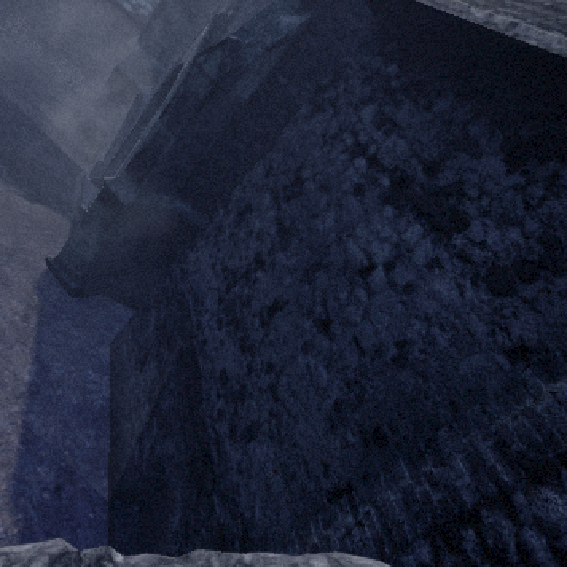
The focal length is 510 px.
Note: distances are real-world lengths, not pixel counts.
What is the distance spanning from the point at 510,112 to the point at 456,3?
1.17 meters

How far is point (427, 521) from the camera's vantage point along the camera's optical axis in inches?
106

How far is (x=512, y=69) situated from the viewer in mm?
4991

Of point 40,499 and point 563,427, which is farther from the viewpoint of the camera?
point 40,499

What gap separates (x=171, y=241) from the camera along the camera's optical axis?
10.4 meters

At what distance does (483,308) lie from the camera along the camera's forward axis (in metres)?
3.94

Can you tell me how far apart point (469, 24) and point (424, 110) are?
0.99 m

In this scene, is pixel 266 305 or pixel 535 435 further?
pixel 266 305

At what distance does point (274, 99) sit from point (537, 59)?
553cm

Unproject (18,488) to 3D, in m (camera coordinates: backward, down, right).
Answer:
(-6.00, 2.66, -3.45)

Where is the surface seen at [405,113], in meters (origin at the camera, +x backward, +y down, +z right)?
(-5.87, -1.76, 1.24)

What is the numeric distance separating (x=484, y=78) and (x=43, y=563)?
5255mm

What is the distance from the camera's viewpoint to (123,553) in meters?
6.25

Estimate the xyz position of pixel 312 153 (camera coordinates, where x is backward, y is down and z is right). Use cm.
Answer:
(-699, -165, 33)

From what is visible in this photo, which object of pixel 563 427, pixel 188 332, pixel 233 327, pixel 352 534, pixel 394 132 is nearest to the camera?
pixel 563 427

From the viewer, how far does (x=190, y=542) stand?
5142 millimetres

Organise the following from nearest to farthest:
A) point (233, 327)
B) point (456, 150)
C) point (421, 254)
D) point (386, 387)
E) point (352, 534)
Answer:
point (352, 534) < point (386, 387) < point (421, 254) < point (456, 150) < point (233, 327)

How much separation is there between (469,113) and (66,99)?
1618 centimetres

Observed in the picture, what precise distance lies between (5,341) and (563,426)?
305 inches

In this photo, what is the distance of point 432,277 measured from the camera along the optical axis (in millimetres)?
4428

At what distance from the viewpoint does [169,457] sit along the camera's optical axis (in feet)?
20.2

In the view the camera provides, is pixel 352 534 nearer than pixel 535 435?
No

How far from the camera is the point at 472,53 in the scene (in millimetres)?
5525
